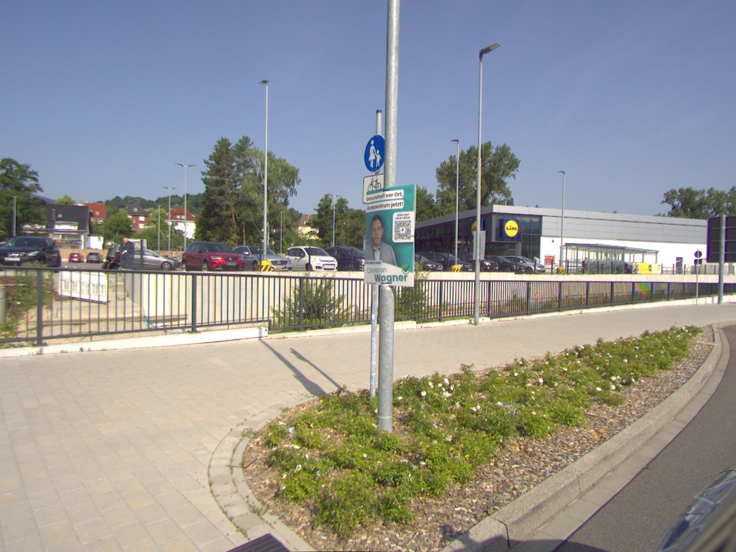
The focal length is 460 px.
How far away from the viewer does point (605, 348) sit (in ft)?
30.6

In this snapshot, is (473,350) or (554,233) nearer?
(473,350)

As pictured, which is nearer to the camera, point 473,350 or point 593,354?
point 593,354

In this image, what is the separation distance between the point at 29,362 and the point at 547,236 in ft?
172

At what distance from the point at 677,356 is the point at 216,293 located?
1463 cm

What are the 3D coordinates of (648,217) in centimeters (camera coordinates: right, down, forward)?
(3391, -686, 5735)

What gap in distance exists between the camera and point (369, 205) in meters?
4.25

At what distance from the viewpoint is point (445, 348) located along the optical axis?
9.46 meters

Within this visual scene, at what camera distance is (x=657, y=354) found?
924cm

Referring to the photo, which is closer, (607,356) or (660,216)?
(607,356)

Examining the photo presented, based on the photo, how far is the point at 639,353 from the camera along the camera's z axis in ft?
28.5

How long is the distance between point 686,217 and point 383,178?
68035mm

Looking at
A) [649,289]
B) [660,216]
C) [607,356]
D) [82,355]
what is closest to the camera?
[82,355]

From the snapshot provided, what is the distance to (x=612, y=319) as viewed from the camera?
16.7m

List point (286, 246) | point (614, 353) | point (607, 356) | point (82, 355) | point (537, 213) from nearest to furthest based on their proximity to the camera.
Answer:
point (82, 355) → point (607, 356) → point (614, 353) → point (286, 246) → point (537, 213)

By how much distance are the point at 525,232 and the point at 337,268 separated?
104 ft

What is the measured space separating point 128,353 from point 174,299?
9899 mm

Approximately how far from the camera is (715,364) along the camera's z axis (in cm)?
829

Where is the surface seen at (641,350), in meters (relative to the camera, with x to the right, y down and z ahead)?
(5.44, 1.43, 9.45)

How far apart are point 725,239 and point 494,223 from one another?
69.6 ft

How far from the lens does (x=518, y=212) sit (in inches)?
1979

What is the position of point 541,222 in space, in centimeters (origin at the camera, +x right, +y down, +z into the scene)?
(1908, -570, 5164)

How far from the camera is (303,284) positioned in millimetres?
10212
